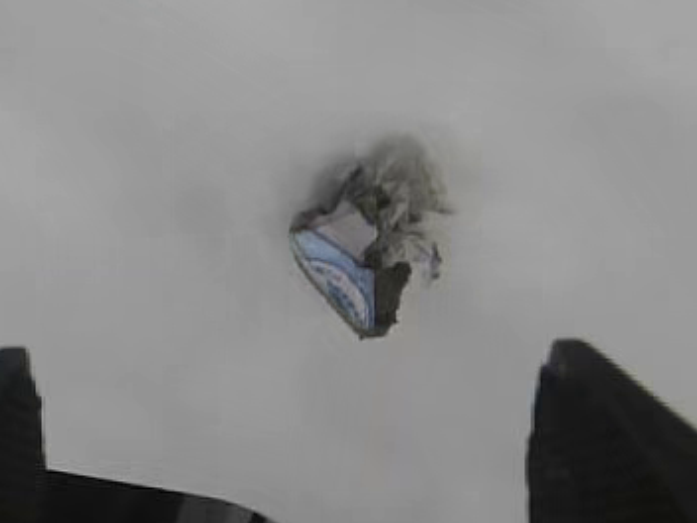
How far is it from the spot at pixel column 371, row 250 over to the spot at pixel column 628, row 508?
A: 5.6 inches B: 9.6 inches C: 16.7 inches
A: 5.6 inches
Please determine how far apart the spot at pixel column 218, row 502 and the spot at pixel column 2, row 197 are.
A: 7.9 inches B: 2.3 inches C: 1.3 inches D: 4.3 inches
D: 4.3 inches
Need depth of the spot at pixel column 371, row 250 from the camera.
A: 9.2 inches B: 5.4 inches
A: 9.2 inches
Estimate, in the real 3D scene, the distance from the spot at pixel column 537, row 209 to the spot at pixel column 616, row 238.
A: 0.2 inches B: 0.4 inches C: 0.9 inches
C: 0.9 inches
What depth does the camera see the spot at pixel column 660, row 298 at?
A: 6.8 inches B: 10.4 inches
B: 10.4 inches
